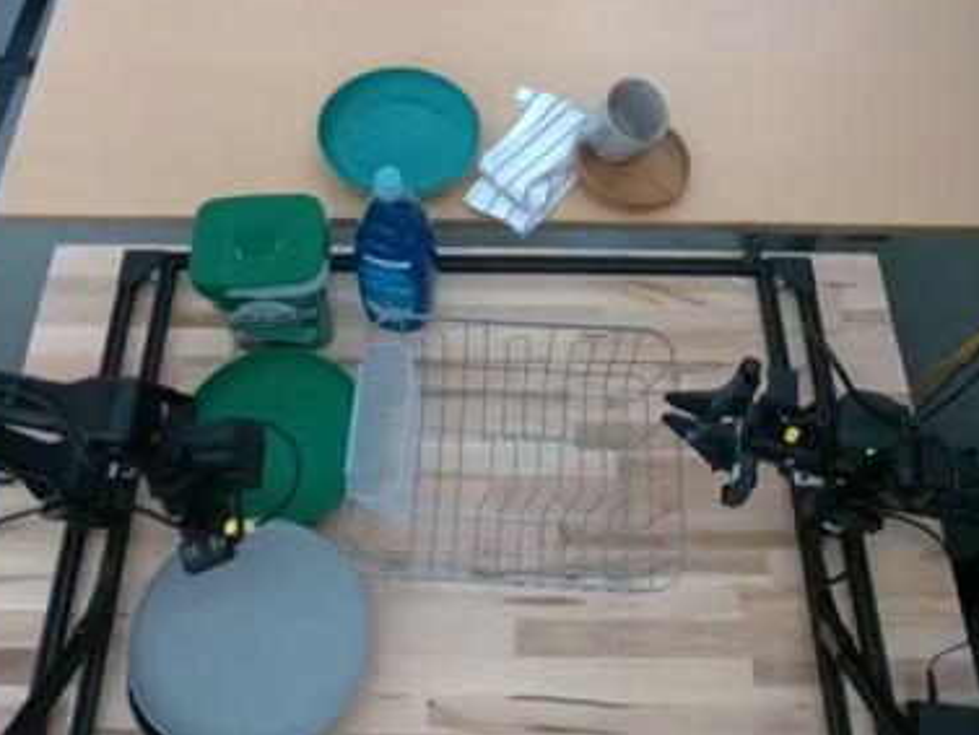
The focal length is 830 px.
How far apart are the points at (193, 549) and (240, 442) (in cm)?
14.8
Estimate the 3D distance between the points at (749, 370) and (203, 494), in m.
0.61
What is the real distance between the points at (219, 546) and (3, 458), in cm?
23.9
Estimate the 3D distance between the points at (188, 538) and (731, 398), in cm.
59.9
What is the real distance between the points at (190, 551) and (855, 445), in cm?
67.6
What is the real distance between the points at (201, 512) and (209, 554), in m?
0.06
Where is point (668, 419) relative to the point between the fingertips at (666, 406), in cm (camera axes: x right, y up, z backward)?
-0.1, -1.4, 1.6
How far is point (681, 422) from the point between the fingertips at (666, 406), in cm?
3.0
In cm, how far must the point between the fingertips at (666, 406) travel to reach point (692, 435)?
4.3
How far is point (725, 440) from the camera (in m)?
0.86
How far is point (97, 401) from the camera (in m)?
0.75
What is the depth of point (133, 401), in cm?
76.1
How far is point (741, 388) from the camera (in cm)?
90.7
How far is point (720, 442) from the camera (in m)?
0.88
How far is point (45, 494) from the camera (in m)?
0.90
